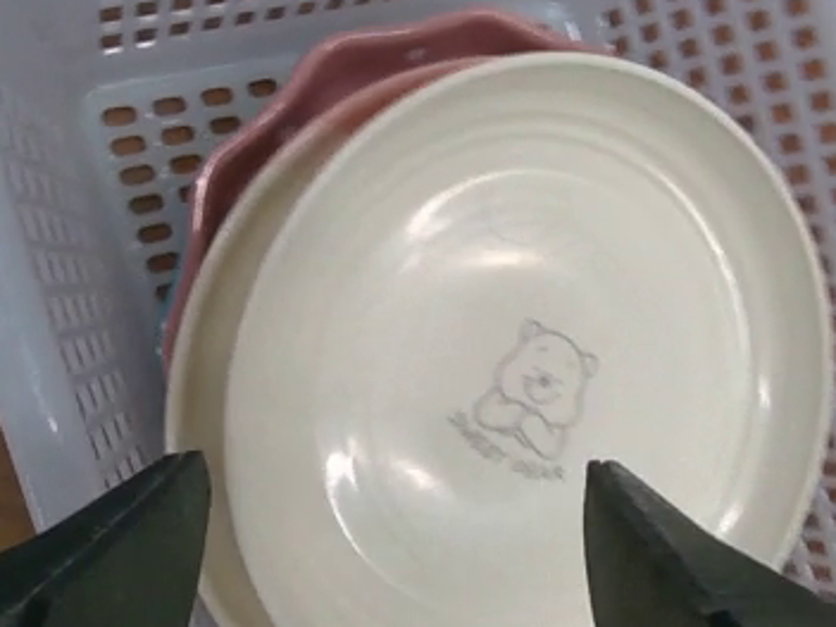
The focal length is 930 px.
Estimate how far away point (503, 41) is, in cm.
28.6
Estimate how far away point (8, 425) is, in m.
0.18
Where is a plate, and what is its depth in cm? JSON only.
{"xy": [548, 270], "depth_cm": 27.7}
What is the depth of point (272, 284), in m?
0.24
